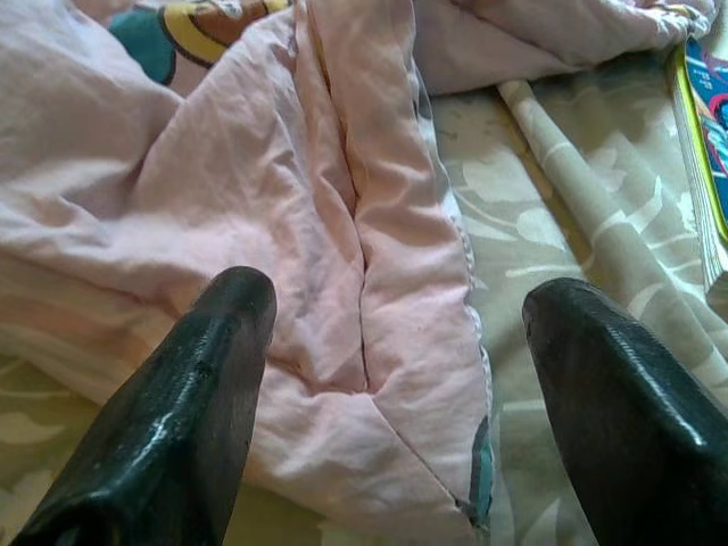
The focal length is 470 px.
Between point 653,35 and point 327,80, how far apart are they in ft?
0.729

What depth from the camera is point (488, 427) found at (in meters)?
0.174

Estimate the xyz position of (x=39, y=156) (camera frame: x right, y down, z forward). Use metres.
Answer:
(-0.122, -0.043, 0.171)

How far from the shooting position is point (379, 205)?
0.674 feet

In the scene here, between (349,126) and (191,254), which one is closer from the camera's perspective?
(191,254)

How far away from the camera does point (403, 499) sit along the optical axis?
16.0cm

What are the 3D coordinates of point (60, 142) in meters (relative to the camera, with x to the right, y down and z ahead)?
(-0.117, -0.049, 0.176)

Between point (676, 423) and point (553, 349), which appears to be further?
point (553, 349)

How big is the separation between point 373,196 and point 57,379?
0.144 meters

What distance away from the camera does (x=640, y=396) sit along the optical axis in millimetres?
61

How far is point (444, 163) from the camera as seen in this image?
256 mm

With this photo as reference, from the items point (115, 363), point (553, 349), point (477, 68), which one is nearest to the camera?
point (553, 349)

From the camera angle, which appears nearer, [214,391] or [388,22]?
[214,391]

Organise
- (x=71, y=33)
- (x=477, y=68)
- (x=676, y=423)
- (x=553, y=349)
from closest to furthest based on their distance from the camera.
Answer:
(x=676, y=423) → (x=553, y=349) → (x=71, y=33) → (x=477, y=68)

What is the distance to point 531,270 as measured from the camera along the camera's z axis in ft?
0.715

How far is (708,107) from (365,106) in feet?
0.777

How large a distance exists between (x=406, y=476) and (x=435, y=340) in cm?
5.1

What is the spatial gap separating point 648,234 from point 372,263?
0.159 m

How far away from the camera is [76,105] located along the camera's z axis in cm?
18.0

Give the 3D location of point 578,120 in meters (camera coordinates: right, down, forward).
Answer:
(0.136, -0.097, 0.292)

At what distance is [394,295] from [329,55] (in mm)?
115

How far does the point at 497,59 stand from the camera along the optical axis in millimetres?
277

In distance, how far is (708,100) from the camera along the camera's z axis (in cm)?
29.4
